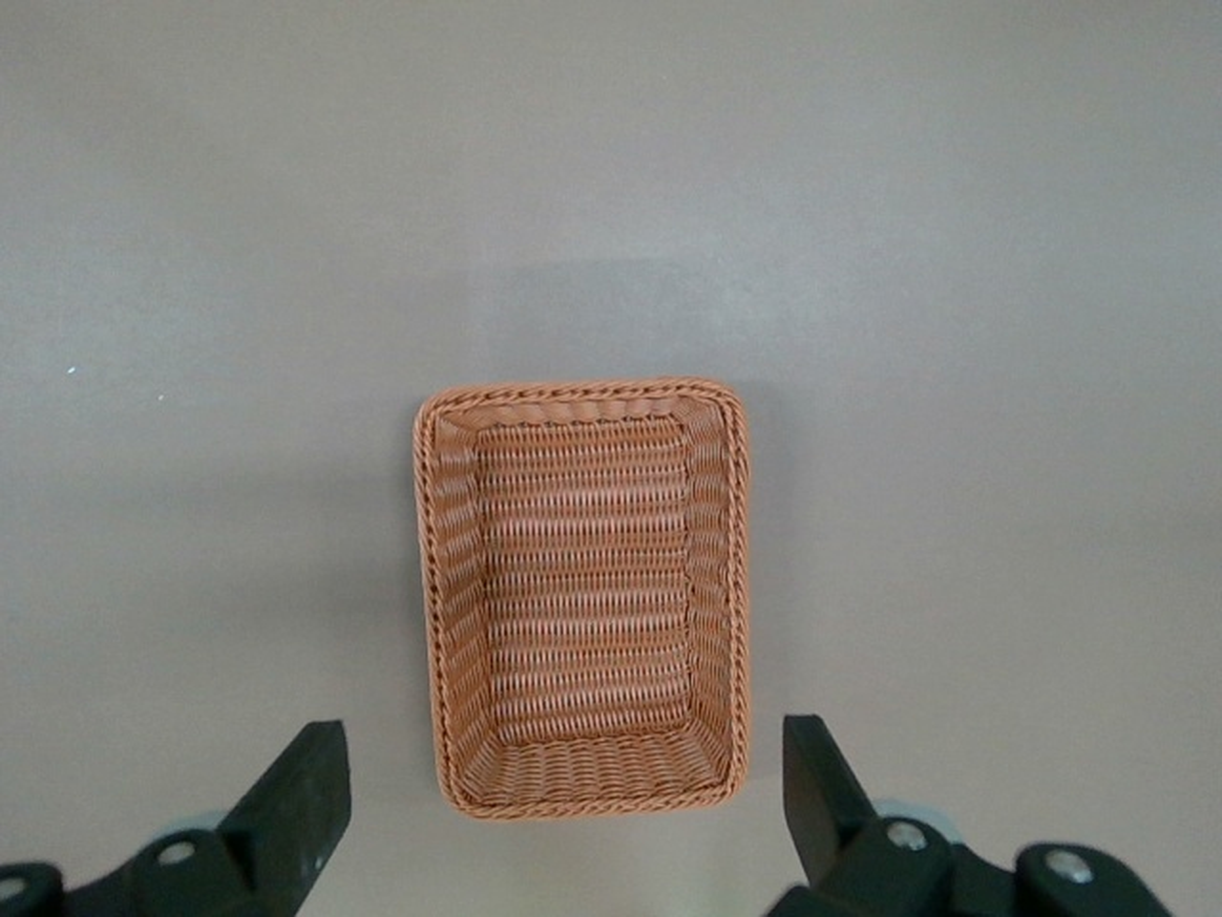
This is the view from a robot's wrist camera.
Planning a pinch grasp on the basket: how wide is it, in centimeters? 24.0 cm
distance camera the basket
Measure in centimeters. 60.4 cm
